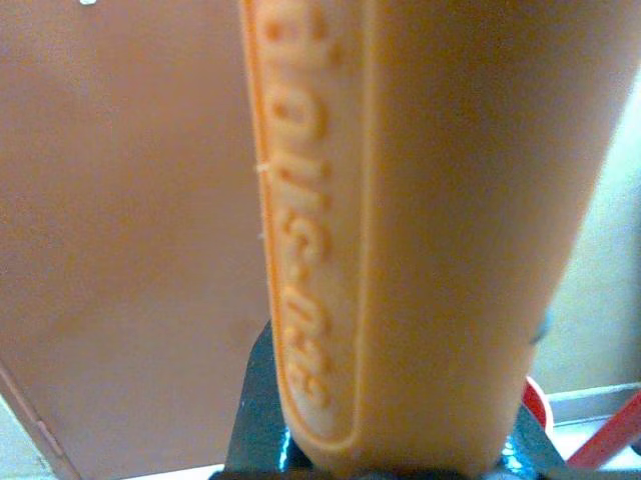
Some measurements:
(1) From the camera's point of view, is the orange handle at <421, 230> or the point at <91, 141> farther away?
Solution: The point at <91, 141>.
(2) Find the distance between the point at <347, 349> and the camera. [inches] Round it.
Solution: Roughly 2 in.
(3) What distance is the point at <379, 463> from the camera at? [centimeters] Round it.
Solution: Roughly 6 cm.
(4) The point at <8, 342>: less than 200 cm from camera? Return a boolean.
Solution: True
